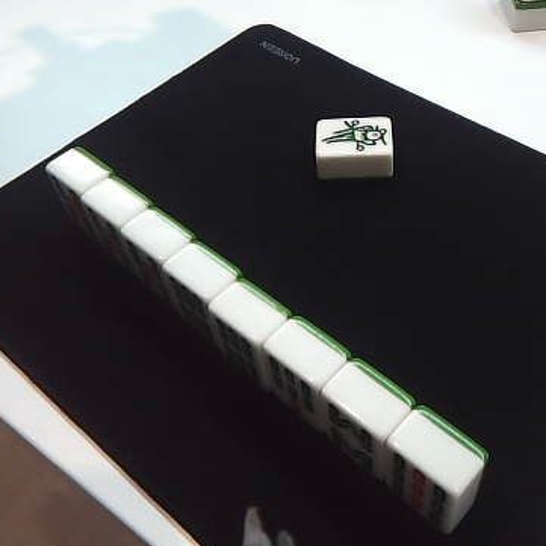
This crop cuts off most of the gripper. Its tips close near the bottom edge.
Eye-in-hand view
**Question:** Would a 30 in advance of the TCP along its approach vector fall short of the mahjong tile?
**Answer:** nope

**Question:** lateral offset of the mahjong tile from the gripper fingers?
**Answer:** It's 0.6 in right.

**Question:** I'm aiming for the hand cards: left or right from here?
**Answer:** Left, I think.

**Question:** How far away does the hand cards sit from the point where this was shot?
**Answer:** I'd estimate 11.3 in.

